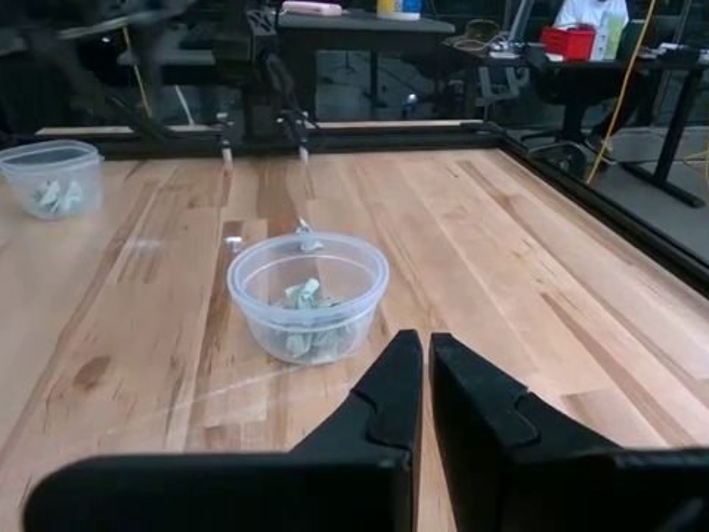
Q: Relative to the camera, is the point at <333, 373> farther off than the point at <671, 207>? Write 1 for yes and 0 for no.
A: 0
Q: How far is the point at <557, 53> to the point at <689, 201> (feet)?
A: 4 ft.
Q: So how far away from us is the point at <557, 53> in this picture (feet)?
A: 8 ft.
Q: Give the depth of the point at <547, 110> relative to the camera. [feet]
A: 10 ft.
Q: distance from the point at <671, 207> to the point at <3, 321> (feet)?
A: 11 ft.
Q: What's nearer the camera in this picture, the point at <457, 427> or the point at <3, 321>?
A: The point at <457, 427>.
Q: What distance is there between the point at <333, 373> and the point at <547, 110> (feet)?
A: 10 ft.
